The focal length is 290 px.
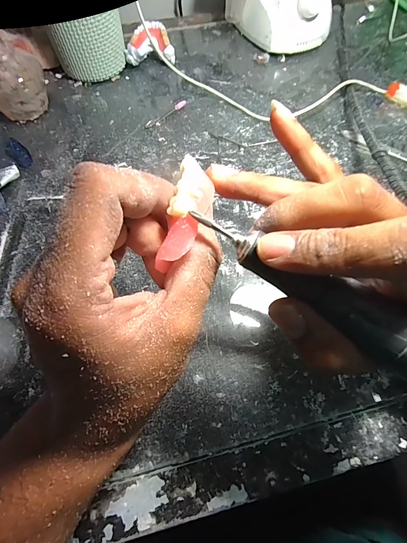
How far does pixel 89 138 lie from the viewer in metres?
0.344

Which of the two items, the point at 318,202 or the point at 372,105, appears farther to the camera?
the point at 372,105

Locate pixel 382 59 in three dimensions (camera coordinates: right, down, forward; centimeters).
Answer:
(25.3, -30.1, 41.4)

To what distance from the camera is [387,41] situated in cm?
42.9

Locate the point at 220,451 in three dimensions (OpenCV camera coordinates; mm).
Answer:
(12, 128, 208)

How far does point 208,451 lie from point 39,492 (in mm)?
112

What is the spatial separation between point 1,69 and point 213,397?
389 mm

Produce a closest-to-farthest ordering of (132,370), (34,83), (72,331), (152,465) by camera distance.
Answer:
(72,331), (132,370), (152,465), (34,83)

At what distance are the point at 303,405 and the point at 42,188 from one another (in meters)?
0.321

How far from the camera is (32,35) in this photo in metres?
0.375

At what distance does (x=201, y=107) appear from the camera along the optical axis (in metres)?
0.369

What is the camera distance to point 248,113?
0.363 m

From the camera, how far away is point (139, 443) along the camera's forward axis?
8.19 inches

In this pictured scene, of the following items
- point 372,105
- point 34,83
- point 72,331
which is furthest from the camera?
point 372,105

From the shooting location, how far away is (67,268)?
0.091 m

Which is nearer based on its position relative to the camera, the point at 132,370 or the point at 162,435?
the point at 132,370

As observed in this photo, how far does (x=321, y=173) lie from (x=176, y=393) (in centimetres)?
18.0

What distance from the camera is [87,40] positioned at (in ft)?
1.123

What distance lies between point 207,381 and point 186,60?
1.415 ft

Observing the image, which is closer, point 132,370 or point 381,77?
point 132,370

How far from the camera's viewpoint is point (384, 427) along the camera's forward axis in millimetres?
215

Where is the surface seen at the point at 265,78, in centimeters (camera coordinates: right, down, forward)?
(8.3, -26.1, 39.5)

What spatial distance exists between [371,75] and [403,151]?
0.145 m
